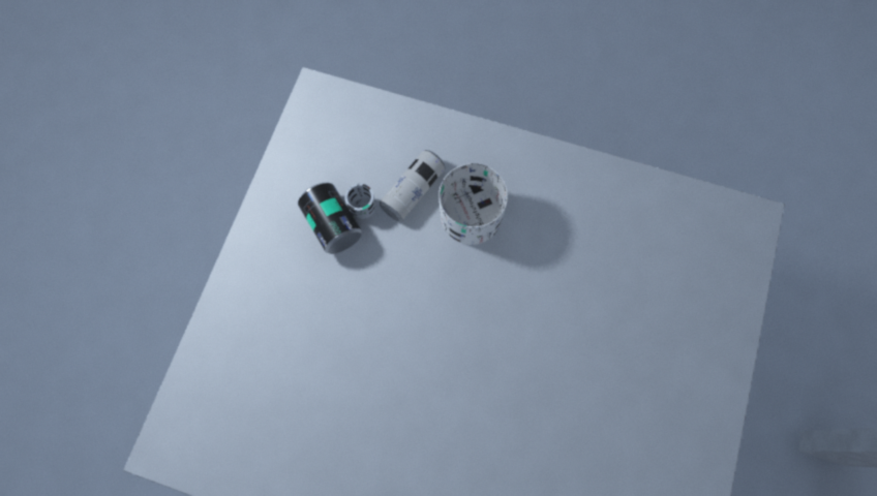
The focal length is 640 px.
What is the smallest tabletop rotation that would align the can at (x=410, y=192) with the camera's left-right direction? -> about 52°
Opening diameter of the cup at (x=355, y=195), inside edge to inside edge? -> about 4 centimeters
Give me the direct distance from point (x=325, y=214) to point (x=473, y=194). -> about 27 centimeters
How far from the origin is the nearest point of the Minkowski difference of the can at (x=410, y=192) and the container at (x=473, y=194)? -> about 3 centimeters
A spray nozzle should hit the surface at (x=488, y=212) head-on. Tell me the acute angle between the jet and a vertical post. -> about 0°
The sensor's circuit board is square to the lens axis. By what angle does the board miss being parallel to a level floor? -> about 17°
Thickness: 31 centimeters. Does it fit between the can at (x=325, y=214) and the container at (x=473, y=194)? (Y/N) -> N
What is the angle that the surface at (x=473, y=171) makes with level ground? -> about 89°
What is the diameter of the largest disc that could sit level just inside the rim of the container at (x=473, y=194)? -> about 11 centimeters
